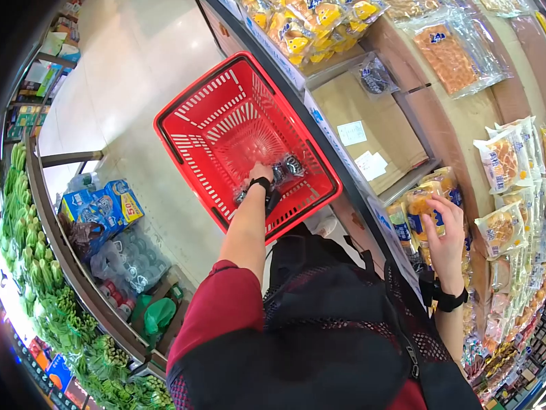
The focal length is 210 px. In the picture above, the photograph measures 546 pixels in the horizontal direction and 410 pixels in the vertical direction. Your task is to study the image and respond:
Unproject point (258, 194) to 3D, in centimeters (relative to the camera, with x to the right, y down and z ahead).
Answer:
(-3.3, -2.4, 47.6)

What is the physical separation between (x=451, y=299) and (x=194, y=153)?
0.718 m

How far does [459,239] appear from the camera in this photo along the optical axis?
0.703 ft

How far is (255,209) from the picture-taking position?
41.7cm

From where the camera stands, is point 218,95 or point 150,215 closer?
point 218,95

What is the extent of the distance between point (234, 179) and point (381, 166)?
0.505 meters

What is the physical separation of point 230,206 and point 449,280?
0.577 meters

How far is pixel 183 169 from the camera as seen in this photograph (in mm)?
516

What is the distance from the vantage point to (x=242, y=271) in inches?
10.54

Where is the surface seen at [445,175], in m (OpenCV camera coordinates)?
(0.370, -0.071, 0.341)

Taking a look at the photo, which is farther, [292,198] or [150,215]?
[150,215]

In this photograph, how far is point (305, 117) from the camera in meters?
0.479

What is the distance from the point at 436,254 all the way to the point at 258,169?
0.479 m

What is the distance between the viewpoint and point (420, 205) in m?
0.346

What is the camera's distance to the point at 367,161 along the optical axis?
0.443 meters

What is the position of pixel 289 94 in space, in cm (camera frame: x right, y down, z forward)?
(3.1, -27.6, 47.3)

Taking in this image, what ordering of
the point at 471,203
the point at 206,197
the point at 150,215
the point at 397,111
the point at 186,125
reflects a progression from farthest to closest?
the point at 150,215
the point at 186,125
the point at 206,197
the point at 397,111
the point at 471,203

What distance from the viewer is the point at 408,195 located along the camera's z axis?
1.218 feet

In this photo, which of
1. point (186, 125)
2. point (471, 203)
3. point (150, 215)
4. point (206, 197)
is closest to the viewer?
point (471, 203)

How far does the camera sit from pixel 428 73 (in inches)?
9.30

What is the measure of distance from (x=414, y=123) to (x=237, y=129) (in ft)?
1.925

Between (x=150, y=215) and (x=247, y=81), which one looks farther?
(x=150, y=215)

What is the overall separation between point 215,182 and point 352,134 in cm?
41.5
